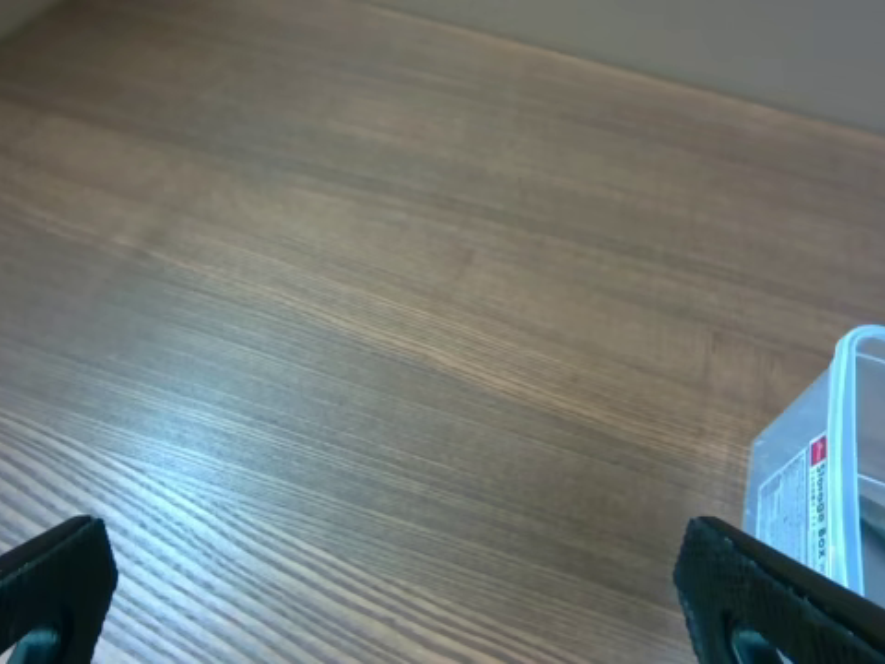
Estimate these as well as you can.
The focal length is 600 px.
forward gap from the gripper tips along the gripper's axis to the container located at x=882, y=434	0.193m
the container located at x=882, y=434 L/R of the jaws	right
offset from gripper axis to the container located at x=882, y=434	right by 0.260m / down by 0.117m
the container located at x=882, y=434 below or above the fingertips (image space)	above
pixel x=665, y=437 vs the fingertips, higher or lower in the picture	higher
